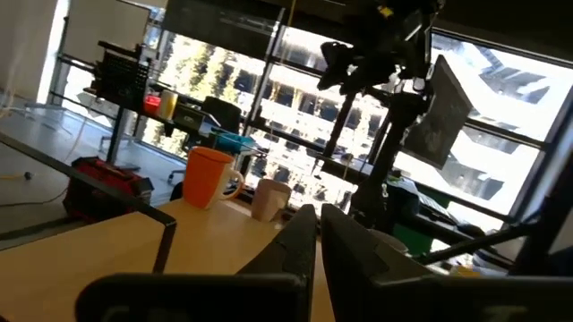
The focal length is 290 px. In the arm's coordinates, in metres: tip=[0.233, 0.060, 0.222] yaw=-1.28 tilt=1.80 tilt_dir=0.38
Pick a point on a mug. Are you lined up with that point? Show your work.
Mug: at (209, 173)
Where the gripper would land, going straight down: below the image
Offset right in the image ~ -0.134 m
Offset up in the image ~ 0.418 m
Image right, in the arm's axes = (cos(yaw), sin(yaw)) = (cos(-1.28), sin(-1.28)) = (0.287, -0.958)
Image up, in the arm's axes = (-sin(yaw), cos(yaw)) = (0.958, 0.287)
Move = offset right * image right + offset up * image up = -0.134 * (0.287, -0.958) + 0.418 * (0.958, 0.287) = (0.362, 0.248) m
Target = tip + move = (0.233, 0.060) + (0.362, 0.248) = (0.595, 0.308) m
Distance to move = sqrt(0.362**2 + 0.248**2) = 0.439 m
Lined up (within 0.02 m)? 0.439 >= 0.02, so no
